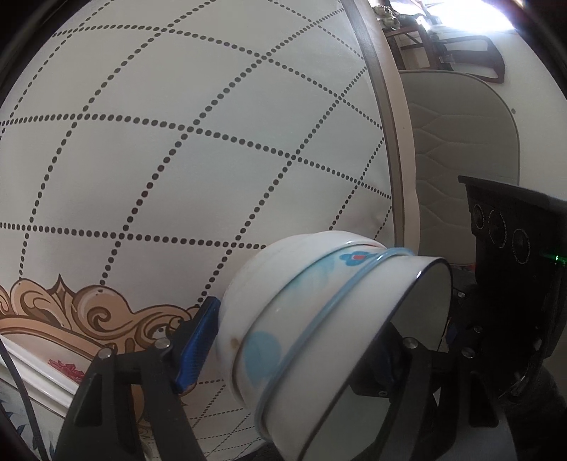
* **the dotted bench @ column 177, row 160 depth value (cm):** 8.2
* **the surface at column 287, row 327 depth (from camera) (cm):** 7.2
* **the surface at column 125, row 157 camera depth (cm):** 6.8
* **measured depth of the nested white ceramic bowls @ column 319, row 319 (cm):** 6.7
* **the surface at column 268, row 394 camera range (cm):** 6.1
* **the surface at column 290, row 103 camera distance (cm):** 10.1
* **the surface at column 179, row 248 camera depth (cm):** 9.4
